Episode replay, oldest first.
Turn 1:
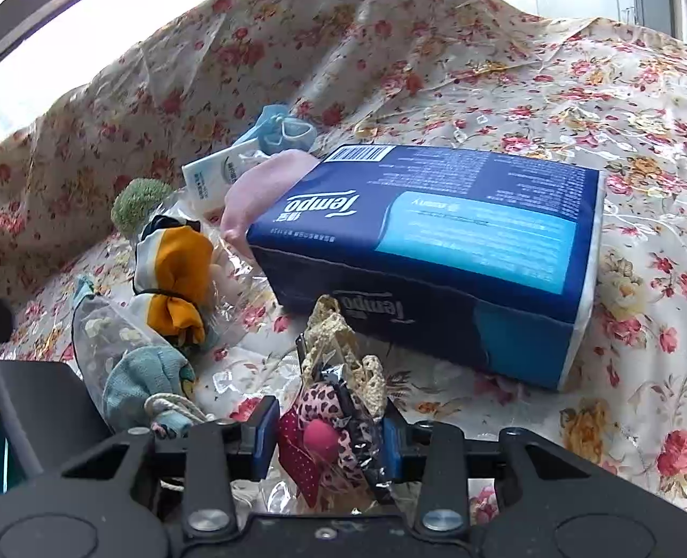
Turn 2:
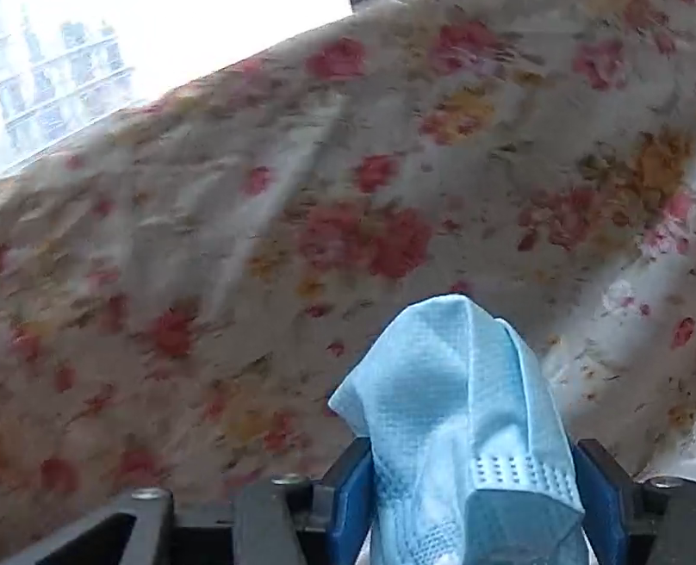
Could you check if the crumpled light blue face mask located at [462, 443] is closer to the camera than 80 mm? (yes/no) No
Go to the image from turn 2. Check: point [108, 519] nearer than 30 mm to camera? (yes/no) No
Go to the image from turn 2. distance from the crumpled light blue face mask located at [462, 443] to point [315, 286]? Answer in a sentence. I'd say 167 mm.
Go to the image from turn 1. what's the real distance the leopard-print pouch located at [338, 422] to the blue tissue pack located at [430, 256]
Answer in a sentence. That's roughly 70 mm.
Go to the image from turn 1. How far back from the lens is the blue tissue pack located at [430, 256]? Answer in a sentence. I'd estimate 145 mm.
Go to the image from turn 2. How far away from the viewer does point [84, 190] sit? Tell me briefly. Estimated at 293 mm.
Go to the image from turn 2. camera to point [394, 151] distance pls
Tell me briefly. About 263 mm.
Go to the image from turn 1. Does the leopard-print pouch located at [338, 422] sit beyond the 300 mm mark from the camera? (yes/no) No
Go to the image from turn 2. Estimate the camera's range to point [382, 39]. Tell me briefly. Looks like 269 mm.
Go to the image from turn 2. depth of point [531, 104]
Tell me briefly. Looks like 255 mm.
